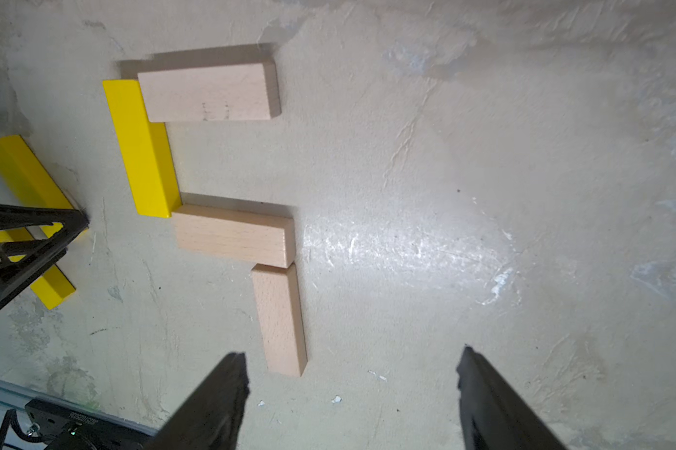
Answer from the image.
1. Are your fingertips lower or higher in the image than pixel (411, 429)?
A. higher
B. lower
A
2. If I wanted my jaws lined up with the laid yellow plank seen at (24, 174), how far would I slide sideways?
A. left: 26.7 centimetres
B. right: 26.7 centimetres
A
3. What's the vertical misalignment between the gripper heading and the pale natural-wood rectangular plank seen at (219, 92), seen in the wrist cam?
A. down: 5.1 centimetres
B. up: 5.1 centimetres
B
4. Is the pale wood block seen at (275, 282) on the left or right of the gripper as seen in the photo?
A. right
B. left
B
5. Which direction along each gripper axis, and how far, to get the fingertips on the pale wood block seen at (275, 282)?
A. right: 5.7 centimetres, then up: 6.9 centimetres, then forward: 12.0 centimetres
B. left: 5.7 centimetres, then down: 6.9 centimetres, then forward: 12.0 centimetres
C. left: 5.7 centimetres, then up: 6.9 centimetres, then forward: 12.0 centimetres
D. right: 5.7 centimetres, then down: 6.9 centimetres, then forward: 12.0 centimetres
B
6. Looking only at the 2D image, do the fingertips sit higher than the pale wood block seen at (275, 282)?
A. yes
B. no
B
